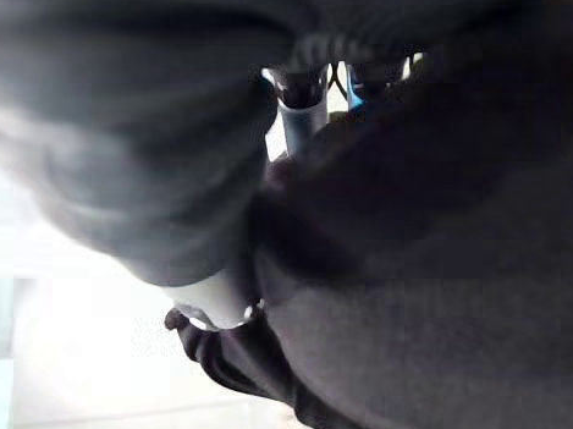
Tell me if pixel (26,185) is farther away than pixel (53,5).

yep

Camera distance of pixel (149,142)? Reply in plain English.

Maybe 0.085 m.

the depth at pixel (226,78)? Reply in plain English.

0.084 m or so.

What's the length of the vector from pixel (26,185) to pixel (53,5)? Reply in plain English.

It's about 0.047 m.

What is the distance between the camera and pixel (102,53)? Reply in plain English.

Roughly 0.070 m.

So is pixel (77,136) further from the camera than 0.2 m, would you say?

nope

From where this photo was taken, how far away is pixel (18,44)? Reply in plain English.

0.068 m from the camera.

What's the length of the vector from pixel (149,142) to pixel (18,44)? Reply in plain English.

0.026 m or so.

